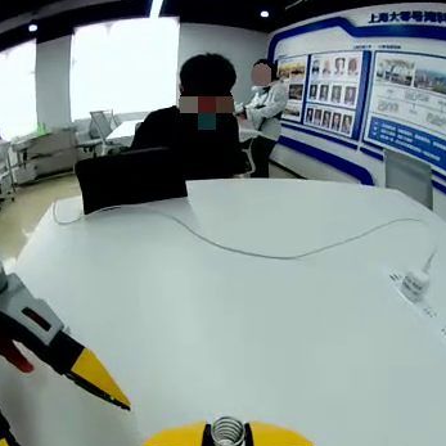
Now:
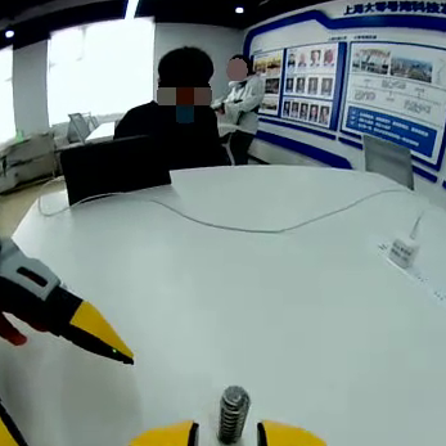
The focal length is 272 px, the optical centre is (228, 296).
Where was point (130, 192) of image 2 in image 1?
[145, 203]
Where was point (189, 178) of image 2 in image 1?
[206, 190]
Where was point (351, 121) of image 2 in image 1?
[373, 132]
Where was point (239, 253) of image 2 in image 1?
[249, 282]
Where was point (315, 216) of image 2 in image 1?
[330, 240]
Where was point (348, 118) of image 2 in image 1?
[371, 129]
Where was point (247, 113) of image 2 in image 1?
[269, 119]
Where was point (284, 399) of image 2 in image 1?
hidden
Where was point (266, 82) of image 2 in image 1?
[290, 88]
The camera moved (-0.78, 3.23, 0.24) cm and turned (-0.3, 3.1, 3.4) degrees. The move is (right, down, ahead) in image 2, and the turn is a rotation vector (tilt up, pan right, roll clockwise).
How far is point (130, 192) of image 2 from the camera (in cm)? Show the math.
Same point in image 1: (145, 203)
Lens distortion: too large to triangulate
Depth by eye ≈ 51.2 cm
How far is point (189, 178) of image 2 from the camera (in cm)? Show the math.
Same point in image 1: (206, 190)
Lens distortion: too large to triangulate
Depth by eye ≈ 58.5 cm
